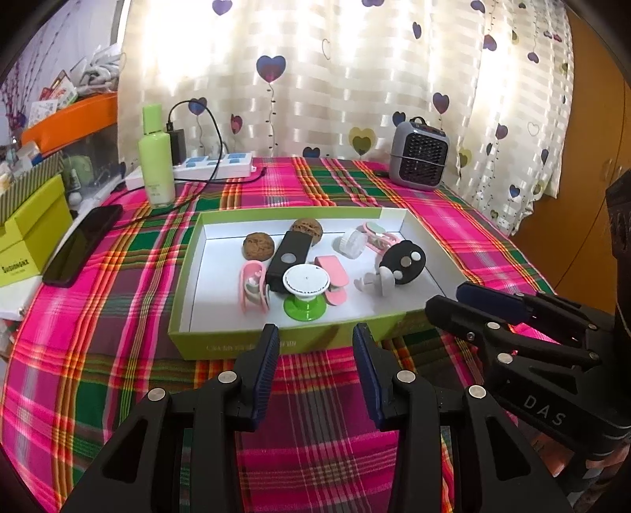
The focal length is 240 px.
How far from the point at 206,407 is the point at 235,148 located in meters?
0.55

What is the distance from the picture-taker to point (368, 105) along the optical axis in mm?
478

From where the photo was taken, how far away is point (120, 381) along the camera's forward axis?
12.0cm

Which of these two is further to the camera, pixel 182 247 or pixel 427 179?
pixel 427 179

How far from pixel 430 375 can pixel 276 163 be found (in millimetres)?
454

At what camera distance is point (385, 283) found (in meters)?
0.20

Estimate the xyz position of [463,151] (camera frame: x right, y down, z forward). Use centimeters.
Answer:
(45.2, -35.7, 57.7)

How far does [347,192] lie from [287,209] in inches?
6.76

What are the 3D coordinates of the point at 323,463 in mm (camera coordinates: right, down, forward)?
(5, 114, 109)

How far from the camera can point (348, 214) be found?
263 millimetres

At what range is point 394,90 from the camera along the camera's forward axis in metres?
0.45

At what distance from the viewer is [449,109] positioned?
47.7 centimetres

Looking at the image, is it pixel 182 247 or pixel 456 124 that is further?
pixel 456 124

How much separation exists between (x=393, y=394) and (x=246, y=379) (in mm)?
51

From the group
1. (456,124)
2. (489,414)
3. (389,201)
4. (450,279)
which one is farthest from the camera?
(456,124)

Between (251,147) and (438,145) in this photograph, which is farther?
(251,147)

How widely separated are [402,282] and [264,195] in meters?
0.23

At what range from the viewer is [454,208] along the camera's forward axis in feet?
1.33

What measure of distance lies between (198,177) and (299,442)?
0.41 m

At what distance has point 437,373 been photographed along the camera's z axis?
0.520 ft

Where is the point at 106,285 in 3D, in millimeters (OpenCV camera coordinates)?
(-217, 18, 182)

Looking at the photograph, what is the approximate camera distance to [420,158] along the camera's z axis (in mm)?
393

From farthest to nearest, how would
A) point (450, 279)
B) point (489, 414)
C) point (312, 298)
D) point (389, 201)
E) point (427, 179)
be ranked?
point (427, 179), point (389, 201), point (450, 279), point (312, 298), point (489, 414)
